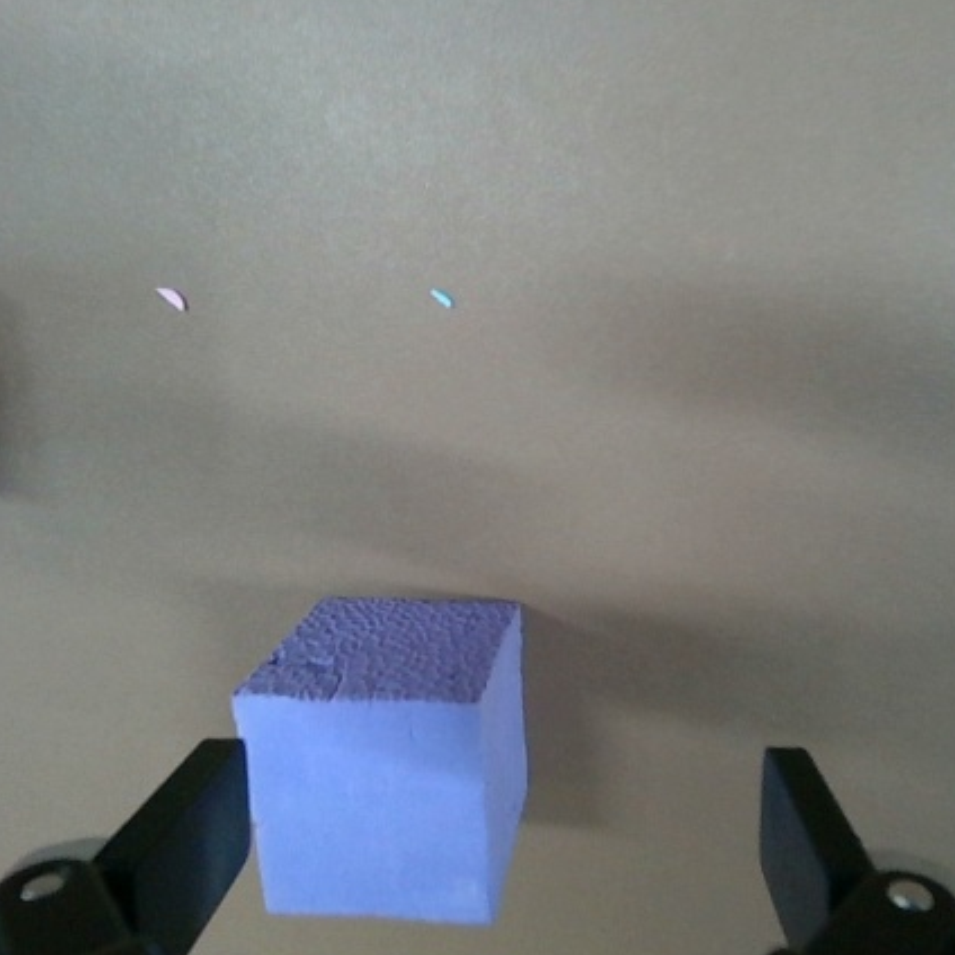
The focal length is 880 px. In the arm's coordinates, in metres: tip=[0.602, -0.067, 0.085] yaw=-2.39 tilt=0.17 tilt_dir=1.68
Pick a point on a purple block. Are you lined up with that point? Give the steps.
Purple block: pixel (386, 766)
Where the gripper would land: (558, 602)
Gap right in the picture ≈ -0.036 m
Gap up in the picture ≈ -0.020 m
Picture right, in the arm's axes = (cos(yaw), sin(yaw)) = (cos(-2.39), sin(-2.39)) = (-0.731, -0.683)
Picture up, in the arm's axes = (-sin(yaw), cos(yaw)) = (0.683, -0.731)
Move = gap right × picture right + gap up × picture up = -0.036 × (-0.731, -0.683) + (-0.020) × (0.683, -0.731) = (0.013, 0.039) m
Goal = tip + move = (0.602, -0.067) + (0.013, 0.039) = (0.615, -0.028) m
Length of the move = √(0.013² + 0.039²) = 0.041 m
Lined up (within 0.02 m)? 0.041 ≥ 0.02, so no
